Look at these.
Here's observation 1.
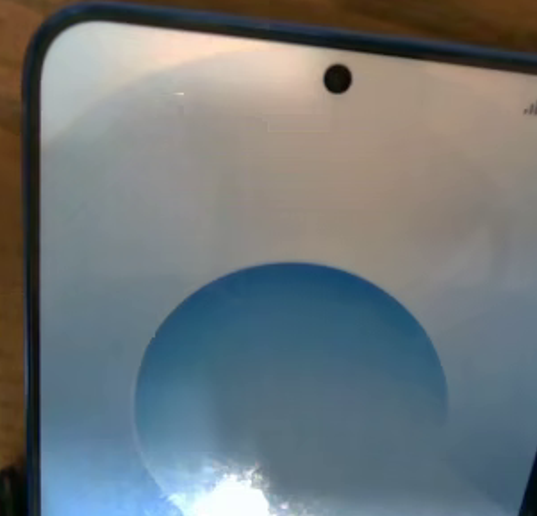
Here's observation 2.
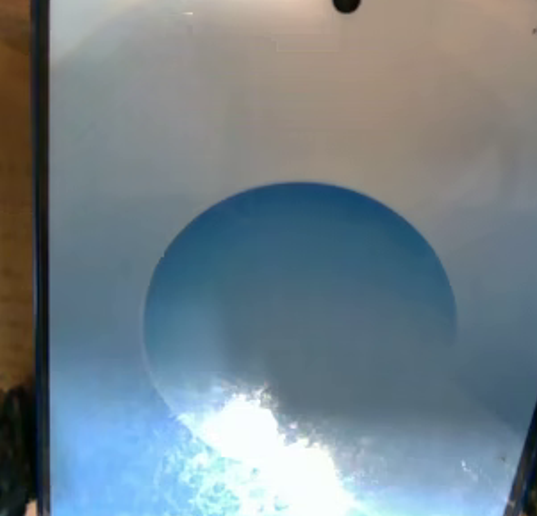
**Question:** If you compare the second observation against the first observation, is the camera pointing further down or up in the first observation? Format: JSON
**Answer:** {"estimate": "up"}

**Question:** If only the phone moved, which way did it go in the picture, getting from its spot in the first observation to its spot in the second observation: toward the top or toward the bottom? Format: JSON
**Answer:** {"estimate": "toward the top"}

